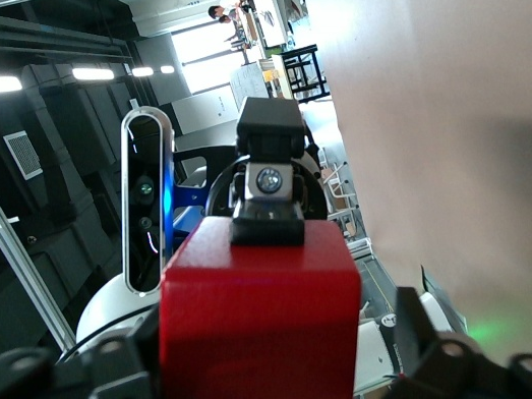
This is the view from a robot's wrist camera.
Euclidean distance to the red block @ 260,320 from fingertips	0.053 m
